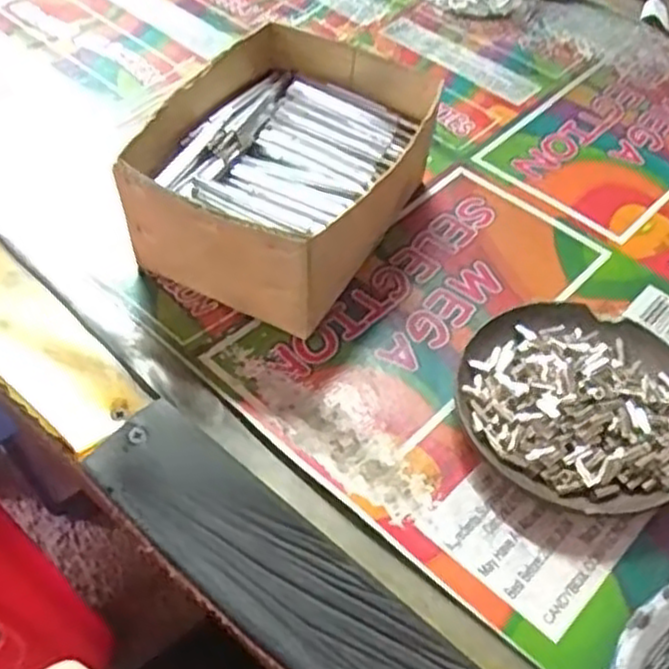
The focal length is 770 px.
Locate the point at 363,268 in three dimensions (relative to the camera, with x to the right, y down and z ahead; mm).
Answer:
(16, -36, 431)

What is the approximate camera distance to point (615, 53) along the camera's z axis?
575 millimetres

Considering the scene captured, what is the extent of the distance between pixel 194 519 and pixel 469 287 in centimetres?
19.8

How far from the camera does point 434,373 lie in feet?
1.280

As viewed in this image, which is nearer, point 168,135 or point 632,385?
point 632,385

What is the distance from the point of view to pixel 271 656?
295 millimetres

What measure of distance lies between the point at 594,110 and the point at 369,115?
0.177 meters

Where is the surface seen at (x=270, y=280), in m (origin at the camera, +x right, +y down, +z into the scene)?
(-0.031, -0.025, 0.368)

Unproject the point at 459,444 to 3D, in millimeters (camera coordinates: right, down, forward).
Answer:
(59, 52, 362)

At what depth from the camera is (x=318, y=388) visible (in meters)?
0.378

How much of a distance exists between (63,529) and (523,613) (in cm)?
83.9

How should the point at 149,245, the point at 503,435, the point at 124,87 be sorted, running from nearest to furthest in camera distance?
the point at 503,435 < the point at 149,245 < the point at 124,87

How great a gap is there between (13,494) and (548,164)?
83.6 cm

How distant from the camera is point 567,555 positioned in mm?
329

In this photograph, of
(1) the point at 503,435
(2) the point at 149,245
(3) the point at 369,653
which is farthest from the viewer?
(2) the point at 149,245

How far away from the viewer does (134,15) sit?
0.596m

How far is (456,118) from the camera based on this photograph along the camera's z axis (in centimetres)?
51.6

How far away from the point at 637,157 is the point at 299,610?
1.196 ft

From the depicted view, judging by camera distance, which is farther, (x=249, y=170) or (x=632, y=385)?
(x=249, y=170)

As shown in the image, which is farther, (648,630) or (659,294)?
(659,294)

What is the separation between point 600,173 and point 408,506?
0.270m

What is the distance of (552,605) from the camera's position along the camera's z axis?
314 millimetres

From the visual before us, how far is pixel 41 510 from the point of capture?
1020mm
